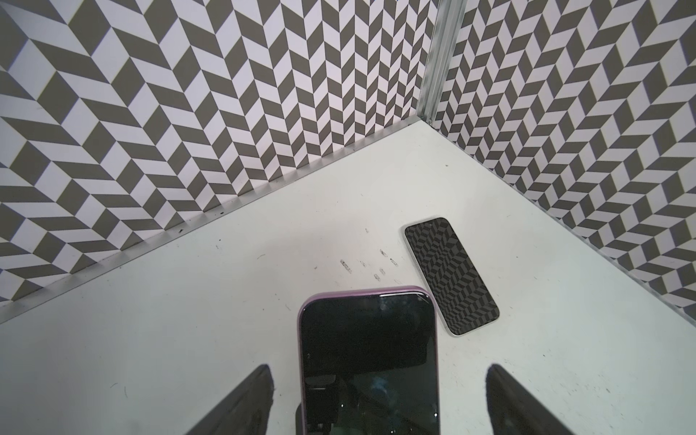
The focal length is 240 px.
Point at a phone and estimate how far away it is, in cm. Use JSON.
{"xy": [465, 301], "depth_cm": 30.0}
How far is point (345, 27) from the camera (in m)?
0.323
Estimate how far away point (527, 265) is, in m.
0.345
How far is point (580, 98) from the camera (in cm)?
34.1
